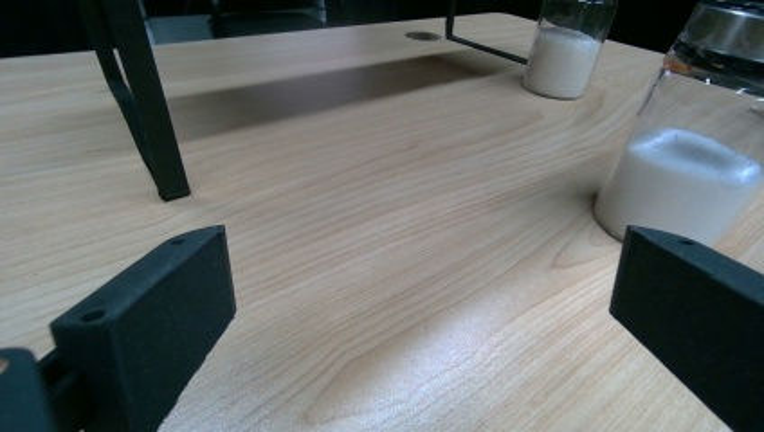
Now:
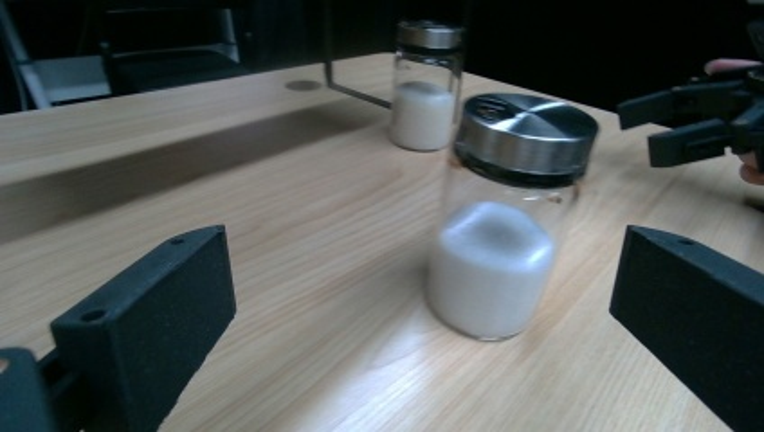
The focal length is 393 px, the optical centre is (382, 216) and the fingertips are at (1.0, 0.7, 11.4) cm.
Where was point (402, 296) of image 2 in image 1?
[571, 214]
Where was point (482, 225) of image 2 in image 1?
[675, 145]
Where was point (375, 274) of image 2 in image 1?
[540, 193]
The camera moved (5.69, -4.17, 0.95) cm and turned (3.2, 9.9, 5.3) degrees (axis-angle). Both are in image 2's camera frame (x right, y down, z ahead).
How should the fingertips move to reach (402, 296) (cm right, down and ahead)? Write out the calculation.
Same point in image 1: (571, 214)
Lens distortion: small
With the camera's turn undone = (571, 214) rotated by (-3.2, -9.9, -5.3) degrees = (493, 222)
Disparity in x = 493 − 402 = 91 px
Pixels from centre = 493 − 382 = 111 px
Depth = (focal length × move right − pixels from centre × move ahead) / disparity = (393 × 5.69 − 111 × 0.95) / 91 = (2236.17 − 105.45) / 91 = 2130.72 / 91 = 23.4 cm
Right of the camera = (x − centre x) × depth / focal length = (402 − 382) × 23.4 / 393 = 1.2 cm
Down from the camera = (y − centre y) × depth / focal length = (296 − 216) × 23.4 / 393 = 4.8 cm
Offset = (right, down, depth) − fingertips = (1.2, 4.8, 23.4) − (1.0, 0.7, 11.4) = (0.2, 4.1, 12.0) cm
Between the fingers? no
